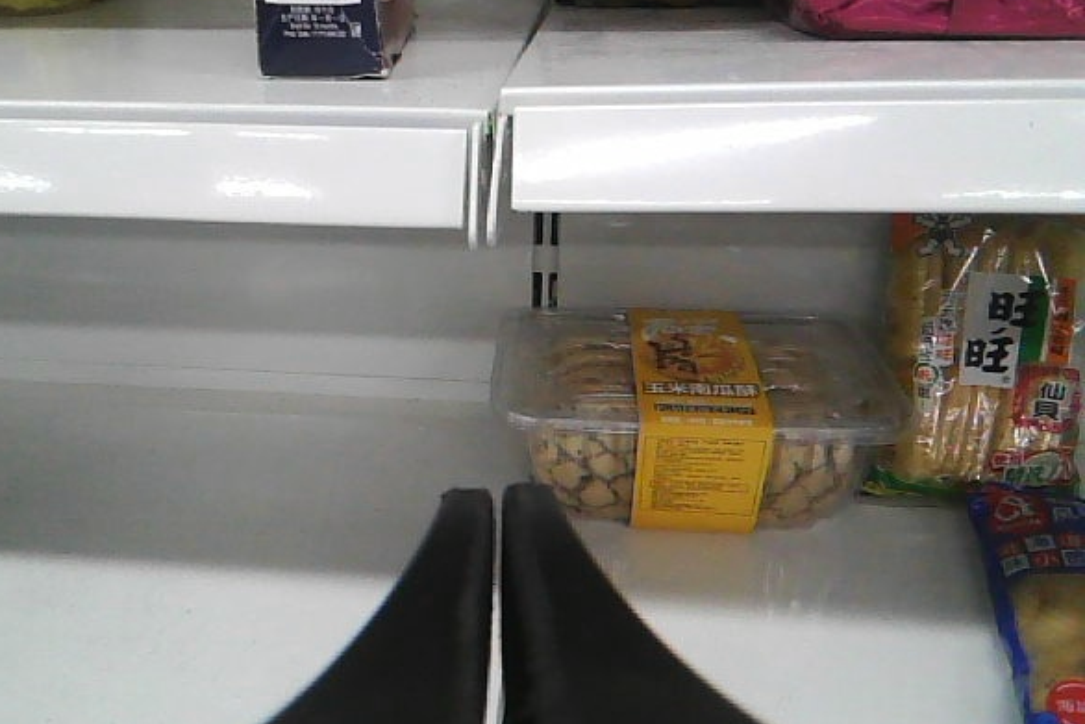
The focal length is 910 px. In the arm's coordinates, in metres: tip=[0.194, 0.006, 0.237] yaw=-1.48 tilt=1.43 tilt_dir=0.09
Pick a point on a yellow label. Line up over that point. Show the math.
Yellow label: pixel (697, 421)
Where the gripper would land: below the image
Error right in the image ~ 0.118 m
Error up in the image ~ 0.335 m
Image right, in the arm's axes = (cos(yaw), sin(yaw)) = (cos(-1.48), sin(-1.48)) = (0.091, -0.996)
Image up, in the arm's axes = (-sin(yaw), cos(yaw)) = (0.996, 0.091)
Move = error right * image right + error up * image up = 0.118 * (0.091, -0.996) + 0.335 * (0.996, 0.091) = (0.344, -0.087) m
Target = tip + move = (0.194, 0.006) + (0.344, -0.087) = (0.538, -0.081) m
Length of the move = sqrt(0.344**2 + (-0.087)**2) = 0.355 m
Already lined up (within 0.02 m)? 0.355 >= 0.02, so no
